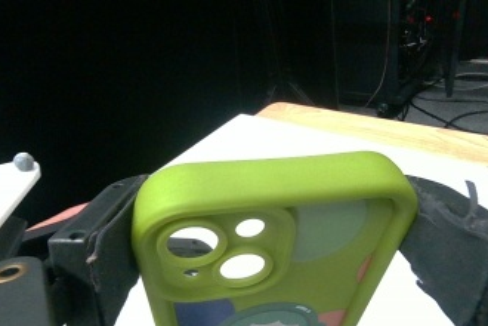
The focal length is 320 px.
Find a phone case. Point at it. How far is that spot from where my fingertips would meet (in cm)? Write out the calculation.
Where the fingertips would meet: at (265, 195), depth ≈ 11.2 cm
Phone case: at (268, 236), depth ≈ 8.0 cm
Ahead = object depth - fingertip depth = 8.0 - 11.2 = -3.2 cm
Right of the fingertips ≈ -0.2 cm
Down from the fingertips ≈ 0.8 cm
Distance = sqrt(ahead^2 + right^2 + down^2) = sqrt((-3.2)^2 + (-0.2)^2 + 0.8^2) = 3.3 cm
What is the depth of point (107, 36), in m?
0.95
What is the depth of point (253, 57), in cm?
147.3
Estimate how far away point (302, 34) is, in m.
1.45
